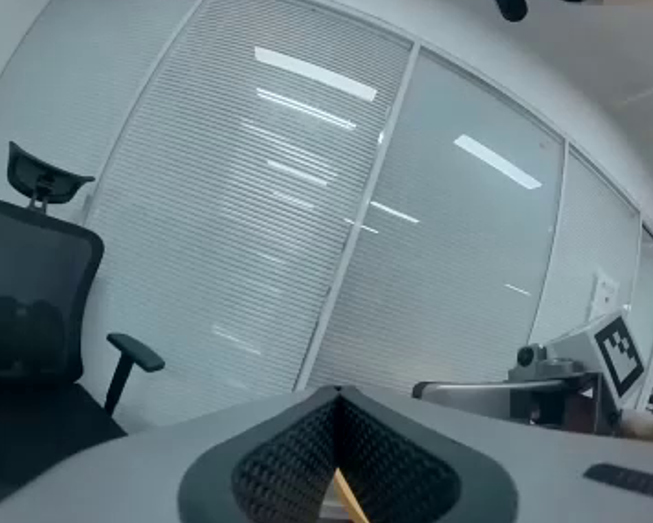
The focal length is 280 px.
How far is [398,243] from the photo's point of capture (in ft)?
3.741

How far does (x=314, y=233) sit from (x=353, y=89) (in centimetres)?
69.2

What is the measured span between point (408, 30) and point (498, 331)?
5.283ft

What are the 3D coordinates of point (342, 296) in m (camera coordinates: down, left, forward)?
(0.142, -0.063, 1.114)

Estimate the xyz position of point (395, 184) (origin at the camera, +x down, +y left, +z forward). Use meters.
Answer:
(-0.331, -0.295, 1.139)

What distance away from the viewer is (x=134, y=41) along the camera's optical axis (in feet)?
3.241

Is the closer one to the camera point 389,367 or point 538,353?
point 538,353

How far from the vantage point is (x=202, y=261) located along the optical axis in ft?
3.450

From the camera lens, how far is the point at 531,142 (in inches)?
48.41

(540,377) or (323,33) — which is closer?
(540,377)

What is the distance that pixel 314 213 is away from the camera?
3.619 ft

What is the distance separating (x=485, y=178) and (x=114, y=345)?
5.420 feet

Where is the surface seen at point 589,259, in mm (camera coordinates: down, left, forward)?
(1, -1576, 1280)

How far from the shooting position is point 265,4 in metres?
1.078

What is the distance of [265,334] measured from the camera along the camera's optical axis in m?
1.081

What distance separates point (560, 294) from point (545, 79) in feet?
4.383

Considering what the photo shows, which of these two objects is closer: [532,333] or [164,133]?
[164,133]

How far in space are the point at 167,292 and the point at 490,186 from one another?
1525 mm

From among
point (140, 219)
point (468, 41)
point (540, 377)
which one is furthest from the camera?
point (468, 41)

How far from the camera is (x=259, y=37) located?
3.521 feet

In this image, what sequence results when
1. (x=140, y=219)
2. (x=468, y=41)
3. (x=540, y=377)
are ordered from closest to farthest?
(x=540, y=377) → (x=140, y=219) → (x=468, y=41)

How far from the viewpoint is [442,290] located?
1.161 meters

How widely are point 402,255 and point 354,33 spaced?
3.679 feet
